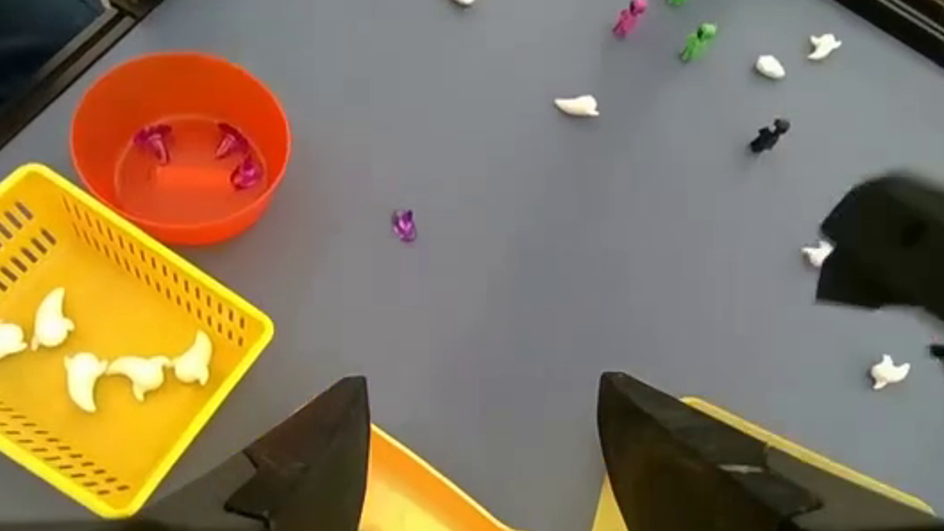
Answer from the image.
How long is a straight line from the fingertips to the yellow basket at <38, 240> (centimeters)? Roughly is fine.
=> Roughly 31 cm.
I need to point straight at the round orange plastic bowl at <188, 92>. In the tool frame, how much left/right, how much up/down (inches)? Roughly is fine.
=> It's 6 in left and 2 in up in the gripper's frame.
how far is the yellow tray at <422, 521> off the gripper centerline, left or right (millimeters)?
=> Should be 13 mm left.
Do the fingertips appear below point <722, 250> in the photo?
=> Yes.
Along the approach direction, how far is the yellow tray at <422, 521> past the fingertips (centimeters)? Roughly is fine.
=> Roughly 17 cm ahead of the tips.
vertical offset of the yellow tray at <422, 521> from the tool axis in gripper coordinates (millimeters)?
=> In the gripper frame, the vertical correction needed to align with the yellow tray at <422, 521> is 172 mm down.
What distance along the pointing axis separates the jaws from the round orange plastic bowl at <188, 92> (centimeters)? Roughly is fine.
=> 29 cm.
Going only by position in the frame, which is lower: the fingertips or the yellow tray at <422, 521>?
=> In the frame, the yellow tray at <422, 521> appears lower than the fingertips.
